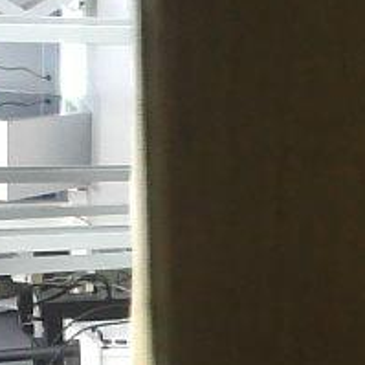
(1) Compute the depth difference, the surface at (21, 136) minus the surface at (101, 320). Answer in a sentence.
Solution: Seen from the camera, the surface at (21, 136) lies further off than the surface at (101, 320) by about 1.86 m.
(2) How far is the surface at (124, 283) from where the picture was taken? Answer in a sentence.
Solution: The camera is separated from the surface at (124, 283) by 2.91 m.
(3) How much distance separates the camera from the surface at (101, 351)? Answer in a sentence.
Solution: The estimated depth of the surface at (101, 351) from the camera is 2.30 m.
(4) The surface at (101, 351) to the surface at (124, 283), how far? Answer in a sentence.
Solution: The 3D distance between the surface at (101, 351) and the surface at (124, 283) comes to 0.62 m.
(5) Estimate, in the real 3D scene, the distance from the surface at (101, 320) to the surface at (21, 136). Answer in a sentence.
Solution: The 3D distance between the surface at (101, 320) and the surface at (21, 136) comes to 2.05 m.
